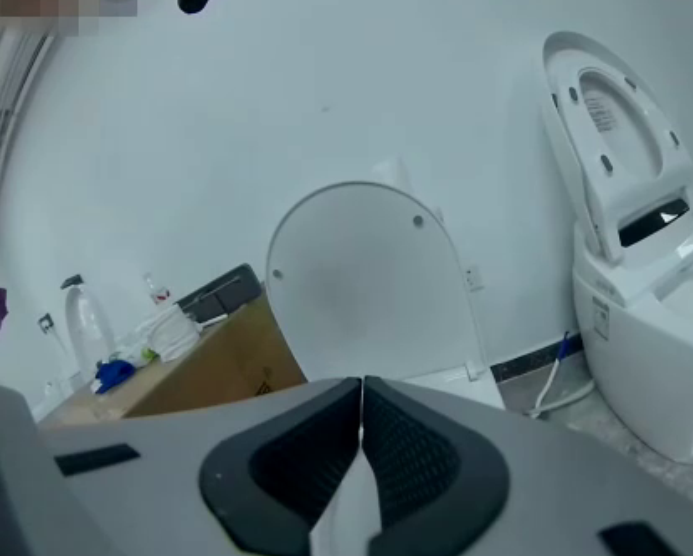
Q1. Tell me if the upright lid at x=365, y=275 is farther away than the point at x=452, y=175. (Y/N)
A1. N

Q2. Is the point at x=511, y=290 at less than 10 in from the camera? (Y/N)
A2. N

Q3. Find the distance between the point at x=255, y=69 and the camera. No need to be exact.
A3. 59 cm

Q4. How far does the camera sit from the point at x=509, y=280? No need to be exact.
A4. 69 cm

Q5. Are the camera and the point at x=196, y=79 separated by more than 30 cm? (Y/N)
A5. Y

